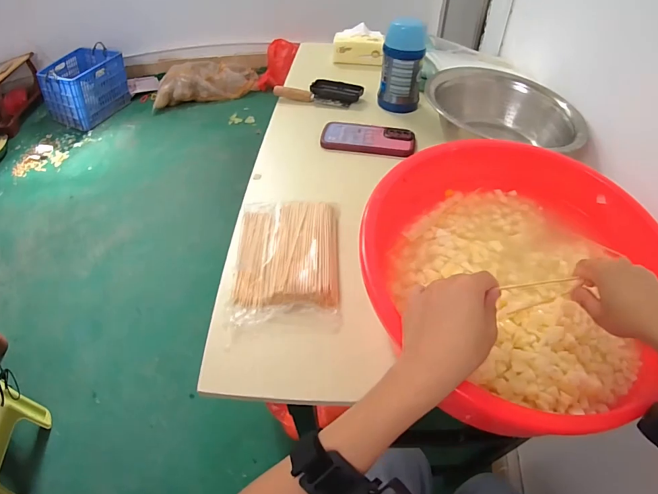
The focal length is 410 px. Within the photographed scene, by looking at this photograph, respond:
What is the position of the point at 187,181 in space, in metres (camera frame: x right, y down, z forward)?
(-0.689, -0.311, 1.906)

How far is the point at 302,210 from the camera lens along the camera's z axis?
582 millimetres

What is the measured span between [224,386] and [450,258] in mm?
293

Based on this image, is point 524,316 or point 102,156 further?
point 102,156

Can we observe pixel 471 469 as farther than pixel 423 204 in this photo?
Yes

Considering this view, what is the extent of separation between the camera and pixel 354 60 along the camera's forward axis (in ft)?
3.21

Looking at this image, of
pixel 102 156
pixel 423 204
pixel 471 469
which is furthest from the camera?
pixel 102 156

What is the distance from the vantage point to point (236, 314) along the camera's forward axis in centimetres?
48.0

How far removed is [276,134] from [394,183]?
1.218ft

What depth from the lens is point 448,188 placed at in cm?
53.6

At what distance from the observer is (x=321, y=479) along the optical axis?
0.25m

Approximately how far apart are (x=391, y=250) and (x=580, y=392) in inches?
10.33

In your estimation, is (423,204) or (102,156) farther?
(102,156)

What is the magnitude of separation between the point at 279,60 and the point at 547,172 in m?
2.16

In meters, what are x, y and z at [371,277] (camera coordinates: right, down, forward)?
(0.038, 0.027, 0.368)

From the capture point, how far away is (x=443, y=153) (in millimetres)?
495

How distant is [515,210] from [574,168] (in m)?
0.11

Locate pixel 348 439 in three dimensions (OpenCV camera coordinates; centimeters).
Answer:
(1.0, 13.1, 26.0)

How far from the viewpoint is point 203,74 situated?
2.30 metres

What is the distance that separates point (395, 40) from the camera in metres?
0.73

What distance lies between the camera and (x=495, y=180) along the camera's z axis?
545mm

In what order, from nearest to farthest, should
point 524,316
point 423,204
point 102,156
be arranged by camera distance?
point 524,316, point 423,204, point 102,156

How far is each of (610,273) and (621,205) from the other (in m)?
0.25
